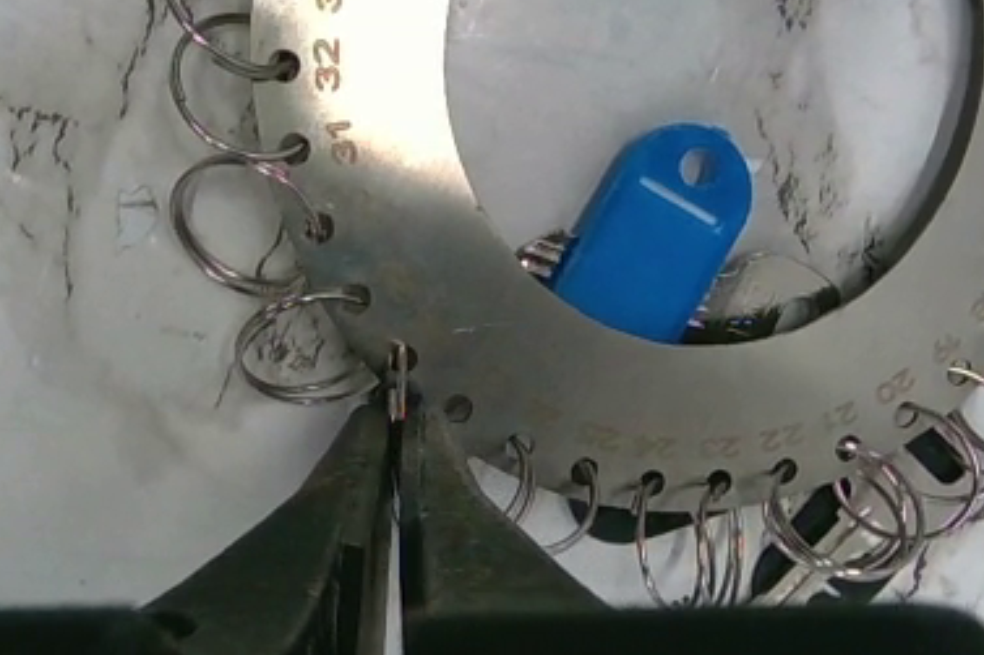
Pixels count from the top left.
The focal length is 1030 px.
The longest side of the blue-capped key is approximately 3 cm.
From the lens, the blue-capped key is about 16 cm away.
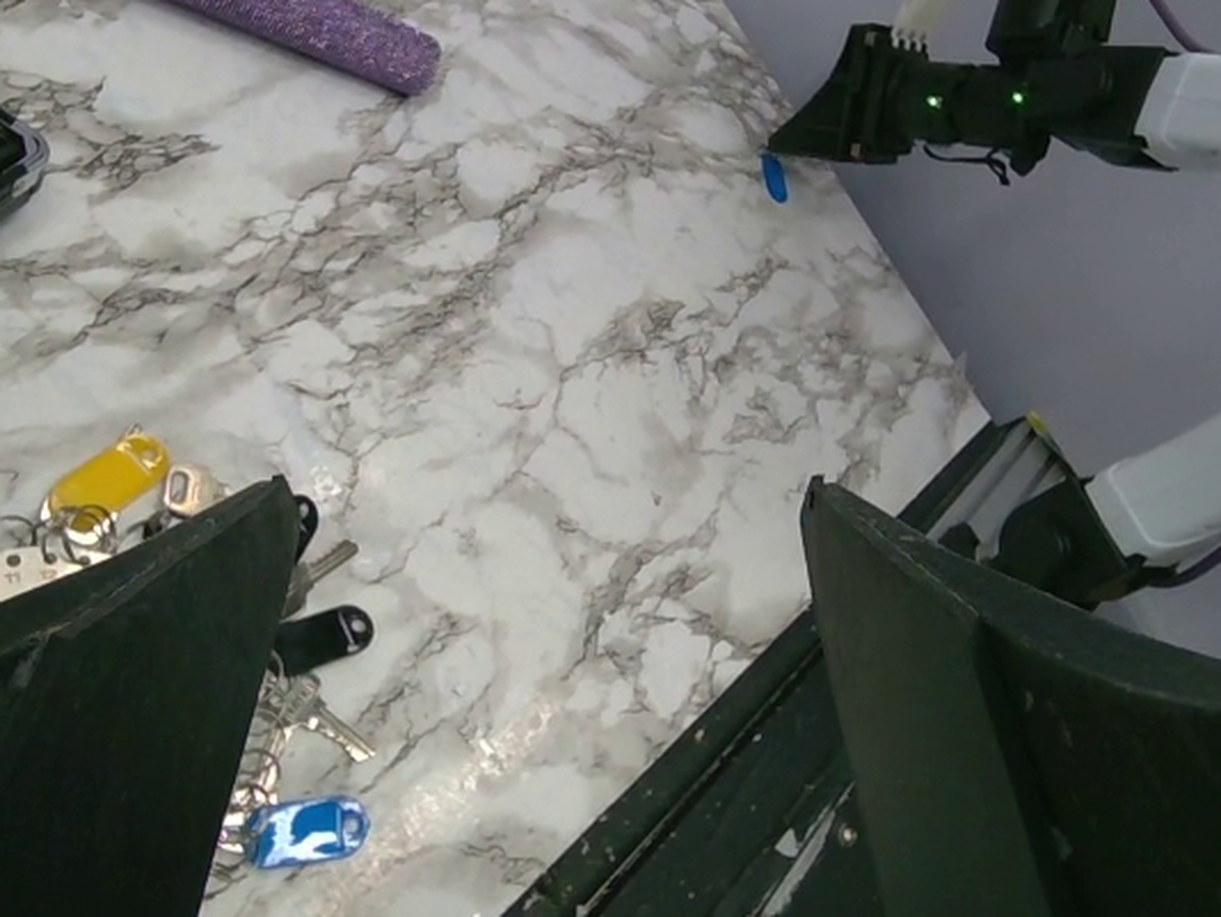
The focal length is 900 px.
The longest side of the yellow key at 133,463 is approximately 4 cm.
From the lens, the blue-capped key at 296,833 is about 33 cm away.
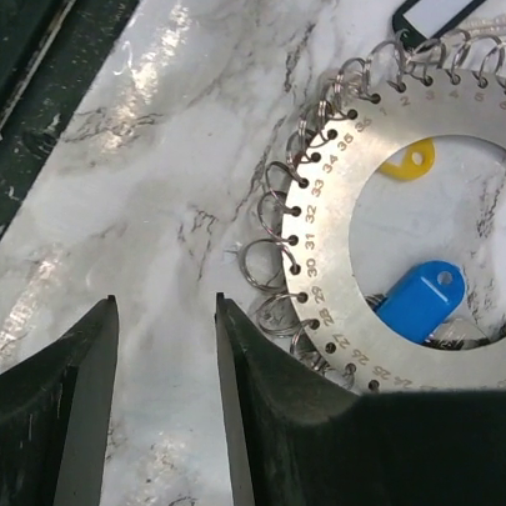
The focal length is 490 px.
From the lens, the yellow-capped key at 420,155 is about 20 cm away.
